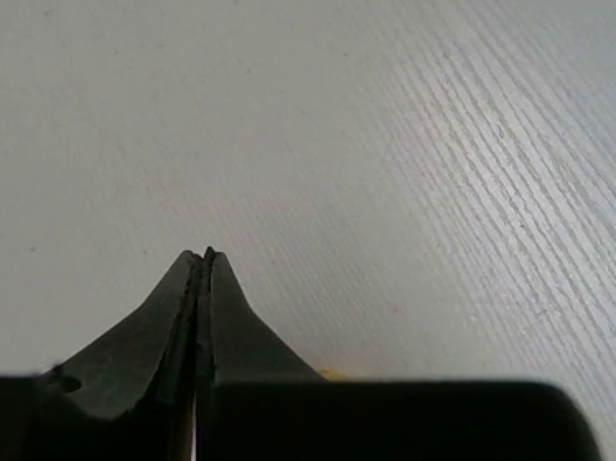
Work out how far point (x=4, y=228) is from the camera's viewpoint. 0.36 metres
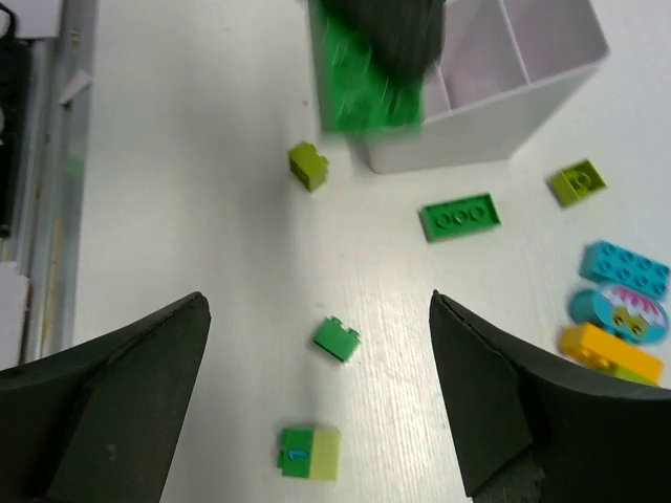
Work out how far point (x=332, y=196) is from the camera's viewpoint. 0.38 metres
